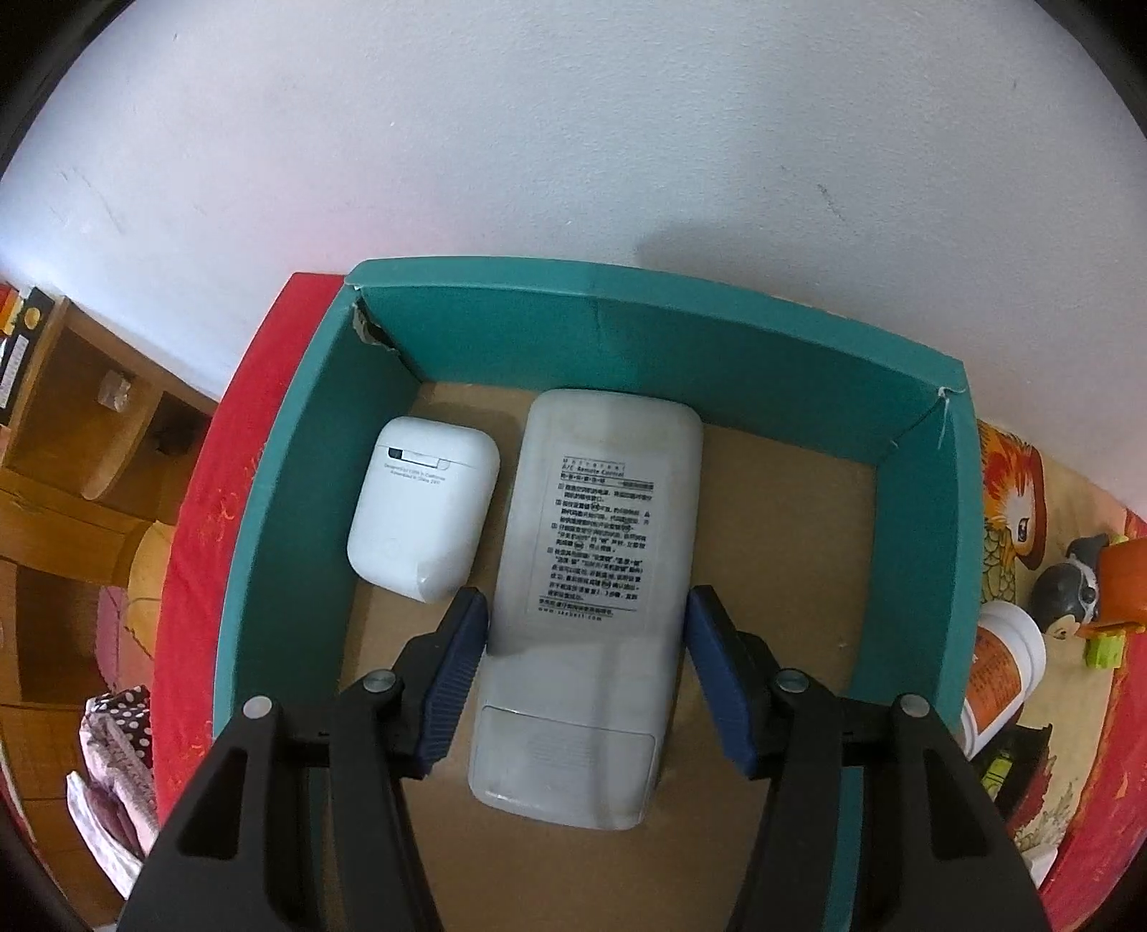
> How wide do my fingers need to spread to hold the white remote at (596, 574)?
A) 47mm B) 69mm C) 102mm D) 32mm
A
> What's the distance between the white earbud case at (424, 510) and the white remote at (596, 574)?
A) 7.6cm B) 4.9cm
B
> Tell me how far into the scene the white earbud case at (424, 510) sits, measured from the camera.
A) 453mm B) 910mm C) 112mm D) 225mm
C
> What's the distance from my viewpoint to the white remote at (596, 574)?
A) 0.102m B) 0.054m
A
